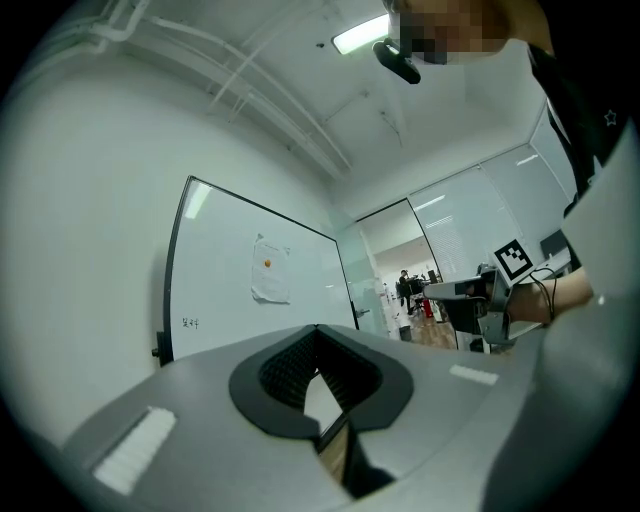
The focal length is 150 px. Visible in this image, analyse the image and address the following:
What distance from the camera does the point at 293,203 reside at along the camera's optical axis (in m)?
1.64

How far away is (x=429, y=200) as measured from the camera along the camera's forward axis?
72.30 inches

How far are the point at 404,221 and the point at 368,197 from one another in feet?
3.55

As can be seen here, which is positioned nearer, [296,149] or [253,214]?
[253,214]

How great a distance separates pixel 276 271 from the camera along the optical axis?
0.69 metres

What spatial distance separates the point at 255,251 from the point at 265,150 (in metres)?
1.56

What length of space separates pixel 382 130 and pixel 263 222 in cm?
280.5

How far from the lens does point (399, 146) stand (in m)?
2.19

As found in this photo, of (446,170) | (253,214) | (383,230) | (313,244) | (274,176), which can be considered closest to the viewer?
(253,214)

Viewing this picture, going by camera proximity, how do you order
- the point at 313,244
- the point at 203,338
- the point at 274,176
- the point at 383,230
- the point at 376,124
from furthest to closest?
the point at 383,230, the point at 376,124, the point at 274,176, the point at 313,244, the point at 203,338

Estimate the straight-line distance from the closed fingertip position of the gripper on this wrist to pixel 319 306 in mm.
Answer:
804

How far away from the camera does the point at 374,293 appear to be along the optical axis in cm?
194.4

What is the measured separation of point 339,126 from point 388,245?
244.1 centimetres

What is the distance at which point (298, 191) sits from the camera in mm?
1845

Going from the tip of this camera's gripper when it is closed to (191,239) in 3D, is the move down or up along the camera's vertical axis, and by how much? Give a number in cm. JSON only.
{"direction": "up", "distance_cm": 10.0}

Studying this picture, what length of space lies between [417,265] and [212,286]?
403.3 cm

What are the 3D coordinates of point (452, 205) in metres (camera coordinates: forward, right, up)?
(1.646, 1.857, 0.668)

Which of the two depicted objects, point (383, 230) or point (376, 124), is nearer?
point (376, 124)

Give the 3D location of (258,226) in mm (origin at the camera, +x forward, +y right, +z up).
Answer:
(691, -293, 129)

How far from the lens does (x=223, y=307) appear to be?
0.44 meters

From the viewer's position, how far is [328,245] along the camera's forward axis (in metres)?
1.25

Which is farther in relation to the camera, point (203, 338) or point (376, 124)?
point (376, 124)

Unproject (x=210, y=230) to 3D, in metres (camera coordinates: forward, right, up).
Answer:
(0.488, -0.405, 0.085)

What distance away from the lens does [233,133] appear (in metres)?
1.16

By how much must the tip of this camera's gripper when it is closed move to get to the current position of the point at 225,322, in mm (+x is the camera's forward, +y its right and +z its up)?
(319, -320, -177)

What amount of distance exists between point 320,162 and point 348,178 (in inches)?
26.11

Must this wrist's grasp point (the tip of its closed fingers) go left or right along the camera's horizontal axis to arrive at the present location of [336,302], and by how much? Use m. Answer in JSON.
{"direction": "right", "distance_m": 0.115}
